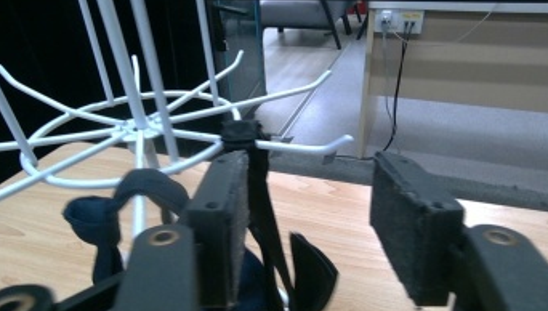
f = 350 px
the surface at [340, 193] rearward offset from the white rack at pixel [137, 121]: 27 cm
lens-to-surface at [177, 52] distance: 130 cm
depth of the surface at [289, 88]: 235 cm
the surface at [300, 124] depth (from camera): 192 cm
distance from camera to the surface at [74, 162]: 15 cm
